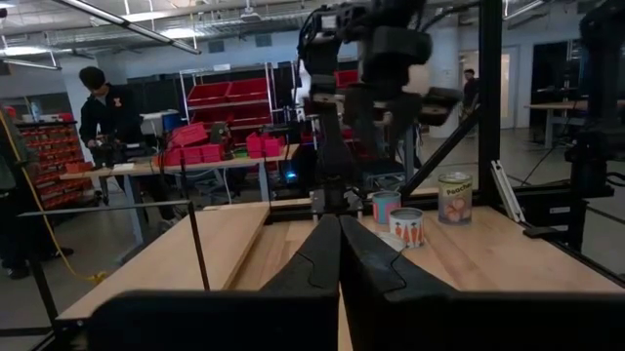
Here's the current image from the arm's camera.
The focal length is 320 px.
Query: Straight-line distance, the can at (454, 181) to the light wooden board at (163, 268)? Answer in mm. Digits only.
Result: 564
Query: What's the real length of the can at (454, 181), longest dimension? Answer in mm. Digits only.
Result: 110
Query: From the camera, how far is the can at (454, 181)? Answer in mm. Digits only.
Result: 648
